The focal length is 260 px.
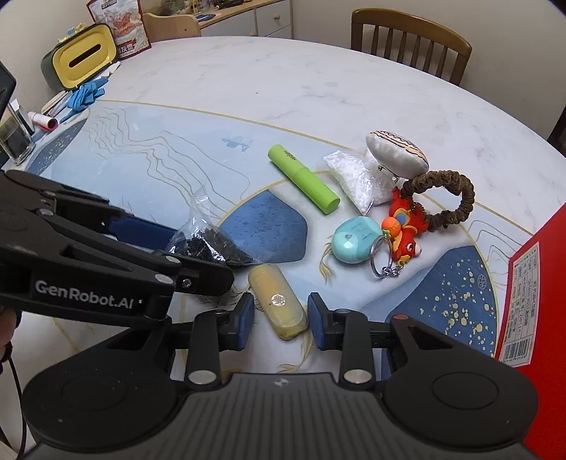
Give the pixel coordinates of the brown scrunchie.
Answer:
(449, 193)

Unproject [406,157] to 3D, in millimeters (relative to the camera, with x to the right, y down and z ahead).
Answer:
(86, -53, 161)

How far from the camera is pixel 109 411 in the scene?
37 millimetres

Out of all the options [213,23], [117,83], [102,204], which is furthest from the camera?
[213,23]

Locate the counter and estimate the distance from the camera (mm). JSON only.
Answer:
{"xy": [247, 81], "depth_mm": 347}

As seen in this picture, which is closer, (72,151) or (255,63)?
(72,151)

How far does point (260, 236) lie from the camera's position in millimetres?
207

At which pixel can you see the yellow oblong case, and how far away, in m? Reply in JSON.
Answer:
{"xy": [278, 305], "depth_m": 0.161}

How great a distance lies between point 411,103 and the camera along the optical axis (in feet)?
1.006

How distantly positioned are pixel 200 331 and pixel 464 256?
212mm

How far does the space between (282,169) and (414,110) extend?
8.66 inches

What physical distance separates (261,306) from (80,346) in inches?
6.36

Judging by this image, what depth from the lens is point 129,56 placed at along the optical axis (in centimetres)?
52.2

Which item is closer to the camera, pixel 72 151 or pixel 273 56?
pixel 72 151

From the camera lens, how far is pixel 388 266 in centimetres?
18.3

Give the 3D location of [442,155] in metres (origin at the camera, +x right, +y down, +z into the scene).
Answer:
(0.183, -0.091, 0.250)

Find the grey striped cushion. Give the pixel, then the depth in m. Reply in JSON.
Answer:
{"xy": [396, 151], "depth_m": 0.165}

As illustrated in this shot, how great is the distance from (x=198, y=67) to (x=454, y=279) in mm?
504

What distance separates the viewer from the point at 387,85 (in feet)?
1.089

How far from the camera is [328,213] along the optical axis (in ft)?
0.693

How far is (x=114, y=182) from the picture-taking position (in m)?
0.253
